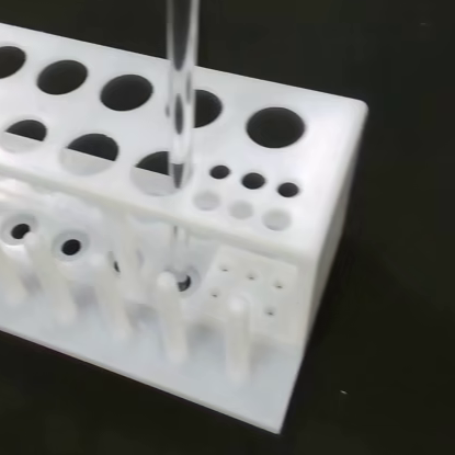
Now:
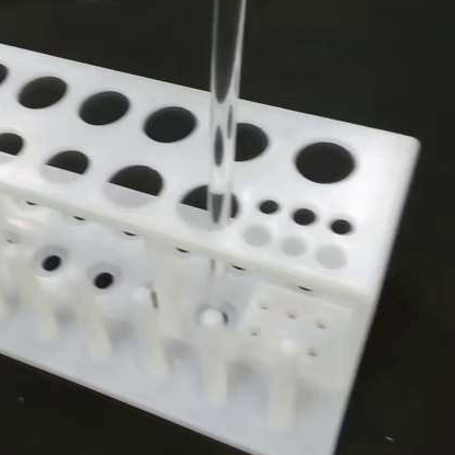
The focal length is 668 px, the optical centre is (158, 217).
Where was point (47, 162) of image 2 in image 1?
[7, 131]
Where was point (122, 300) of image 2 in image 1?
[84, 267]
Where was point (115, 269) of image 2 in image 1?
[82, 236]
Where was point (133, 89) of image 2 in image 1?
[90, 58]
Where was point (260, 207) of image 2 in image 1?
[211, 173]
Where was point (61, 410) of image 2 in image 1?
[30, 372]
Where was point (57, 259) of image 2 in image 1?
[26, 227]
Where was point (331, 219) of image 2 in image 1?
[279, 183]
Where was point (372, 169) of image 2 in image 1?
[319, 133]
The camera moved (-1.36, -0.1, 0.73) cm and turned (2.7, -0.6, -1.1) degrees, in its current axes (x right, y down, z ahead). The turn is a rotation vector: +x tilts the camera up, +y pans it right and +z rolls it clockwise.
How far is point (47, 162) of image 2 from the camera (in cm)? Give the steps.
Match in image 1: (7, 131)
Lens distortion: small
Corrected for the turn = (7, 131) rotated by (-2.7, 0.6, 1.1) degrees = (16, 160)
Shift in x = 16 - 47 = -31 px
Pixels from centre = 16 - 158 = -142 px
Depth = (focal length * move right - pixels from centre * move ahead) / shift = (668 * (-1.36) - (-142) * 0.73) / (-31) = (-908.48 - (-103.66)) / (-31) = -804.82 / (-31) = 26.0 cm
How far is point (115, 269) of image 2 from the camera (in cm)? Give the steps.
Match in image 1: (82, 236)
Lens distortion: small
Corrected for the turn = (82, 236) rotated by (-2.7, 0.6, 1.1) degrees = (88, 266)
Shift in x = 88 - 115 = -27 px
Pixels from centre = 88 - 158 = -70 px
Depth = (focal length * move right - pixels from centre * move ahead) / shift = (668 * (-1.36) - (-70) * 0.73) / (-27) = (-908.48 - (-51.1)) / (-27) = -857.38 / (-27) = 31.8 cm
